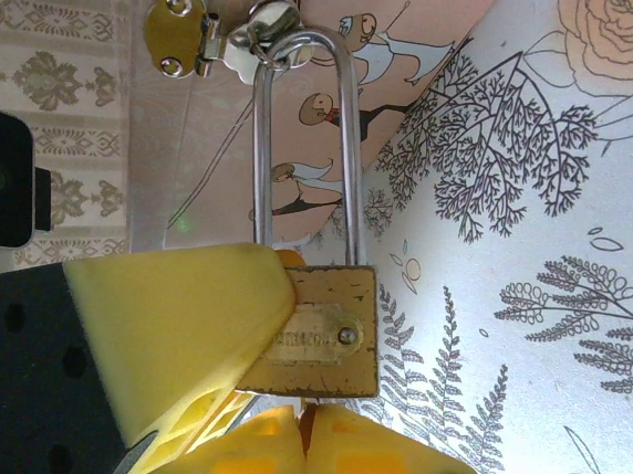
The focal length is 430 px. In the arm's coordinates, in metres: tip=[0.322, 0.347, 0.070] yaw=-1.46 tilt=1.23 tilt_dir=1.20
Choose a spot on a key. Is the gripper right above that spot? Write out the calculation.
Key: pixel (311, 406)
Spot straight below the gripper: (306, 429)
Offset right in the picture: about 0.006 m
Offset up in the picture: about 0.007 m
Picture right, in the arm's axes = (cos(yaw), sin(yaw)) = (cos(-1.46), sin(-1.46)) = (0.111, -0.994)
Picture up, in the arm's axes = (-sin(yaw), cos(yaw)) = (0.994, 0.111)
Move = offset right * picture right + offset up * picture up = 0.006 * (0.111, -0.994) + 0.007 * (0.994, 0.111) = (0.008, -0.005) m
New position = tip + move = (0.322, 0.347) + (0.008, -0.005) = (0.330, 0.342) m
Length of the move = sqrt(0.008^2 + (-0.005)^2) = 0.009 m
Lined up (within 0.02 m)? 0.009 < 0.02, so yes
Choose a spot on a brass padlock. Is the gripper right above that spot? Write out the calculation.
Brass padlock: pixel (320, 333)
Spot straight below the gripper: (306, 429)
Offset right in the picture: about 0.012 m
Offset up in the picture: about 0.023 m
Picture right, in the arm's axes = (cos(yaw), sin(yaw)) = (cos(-1.46), sin(-1.46)) = (0.111, -0.994)
Picture up, in the arm's axes = (-sin(yaw), cos(yaw)) = (0.994, 0.111)
Move = offset right * picture right + offset up * picture up = 0.012 * (0.111, -0.994) + 0.023 * (0.994, 0.111) = (0.024, -0.009) m
New position = tip + move = (0.322, 0.347) + (0.024, -0.009) = (0.346, 0.338) m
Length of the move = sqrt(0.024^2 + (-0.009)^2) = 0.026 m
Lined up (within 0.02 m)? 0.026 >= 0.02, so no
